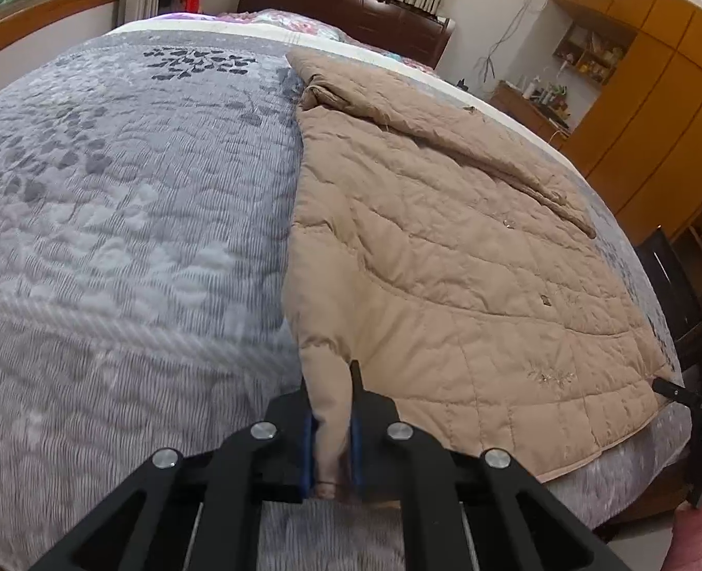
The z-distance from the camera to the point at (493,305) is 0.195 m.
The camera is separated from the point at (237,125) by 0.236 m.
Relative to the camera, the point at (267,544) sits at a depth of 0.092 m.
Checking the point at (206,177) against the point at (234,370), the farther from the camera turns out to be the point at (206,177).
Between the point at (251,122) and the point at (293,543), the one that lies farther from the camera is the point at (251,122).
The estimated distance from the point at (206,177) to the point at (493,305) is 0.209 m.
